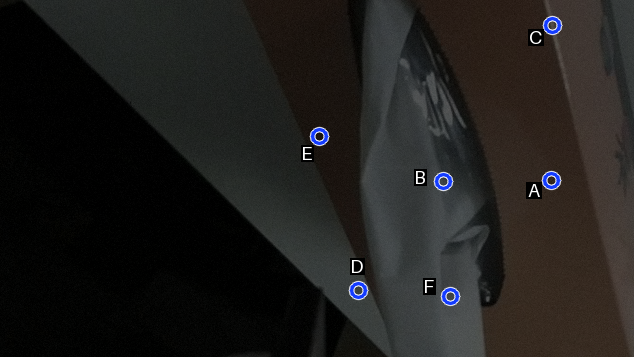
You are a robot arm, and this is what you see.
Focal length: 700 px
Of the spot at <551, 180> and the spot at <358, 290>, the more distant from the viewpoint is the spot at <358, 290>.
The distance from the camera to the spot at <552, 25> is 23.6 cm.
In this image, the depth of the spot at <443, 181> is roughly 26.3 cm.
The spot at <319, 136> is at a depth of 30.4 cm.
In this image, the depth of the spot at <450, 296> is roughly 24.0 cm.
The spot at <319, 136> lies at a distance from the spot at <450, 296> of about 9.8 cm.
